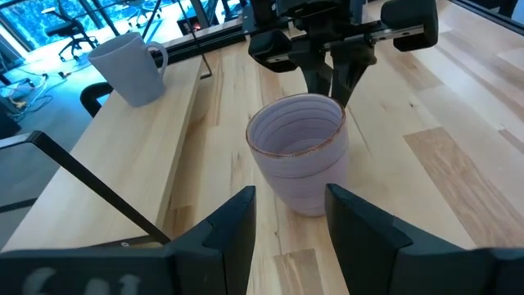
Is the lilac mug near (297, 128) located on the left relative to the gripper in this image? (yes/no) No.
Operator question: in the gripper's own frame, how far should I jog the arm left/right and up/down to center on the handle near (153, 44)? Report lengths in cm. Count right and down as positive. -19.0, -7.0
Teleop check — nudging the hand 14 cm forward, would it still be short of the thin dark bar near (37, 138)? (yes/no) No.
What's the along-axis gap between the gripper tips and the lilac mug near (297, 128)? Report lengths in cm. 16.5
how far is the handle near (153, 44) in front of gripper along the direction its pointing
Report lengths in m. 0.359
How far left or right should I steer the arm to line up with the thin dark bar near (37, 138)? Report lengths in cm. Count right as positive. -15.7
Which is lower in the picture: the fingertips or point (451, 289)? Point (451, 289).
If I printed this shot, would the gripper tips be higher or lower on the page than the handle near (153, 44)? Lower.
